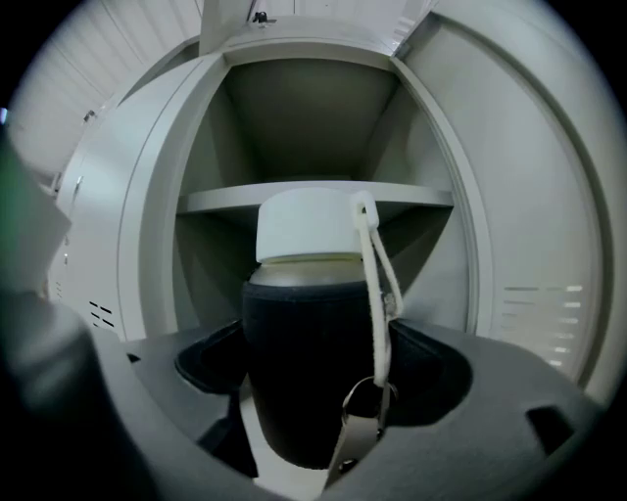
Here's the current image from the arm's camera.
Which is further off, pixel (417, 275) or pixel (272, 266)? Pixel (417, 275).
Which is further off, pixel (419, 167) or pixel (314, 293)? Pixel (419, 167).
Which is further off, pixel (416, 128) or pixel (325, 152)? Pixel (325, 152).
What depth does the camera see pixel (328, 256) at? 9.0 centimetres.
